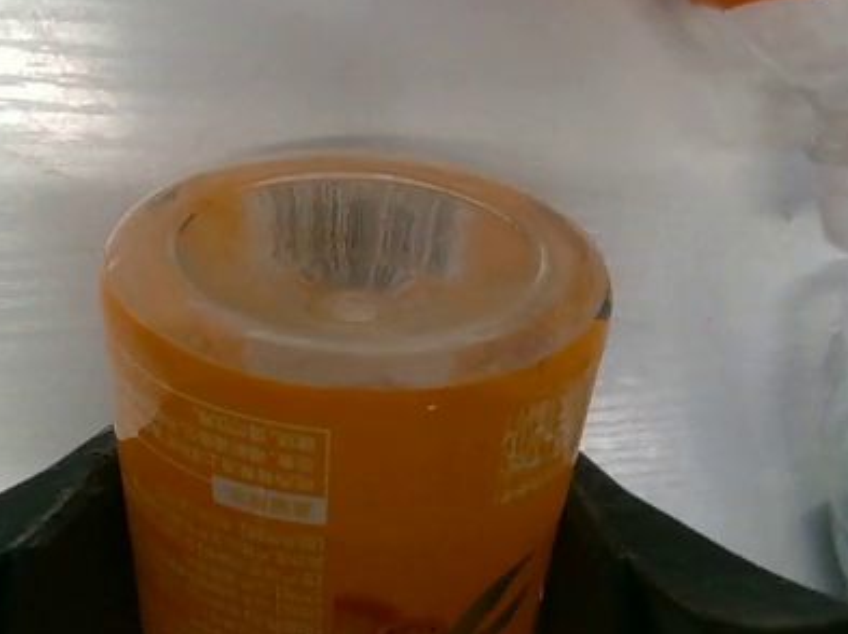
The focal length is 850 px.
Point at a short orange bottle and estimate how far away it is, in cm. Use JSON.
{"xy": [361, 466], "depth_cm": 8.2}
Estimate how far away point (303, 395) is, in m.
0.078
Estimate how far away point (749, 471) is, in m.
0.191
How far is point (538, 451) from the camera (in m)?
0.093
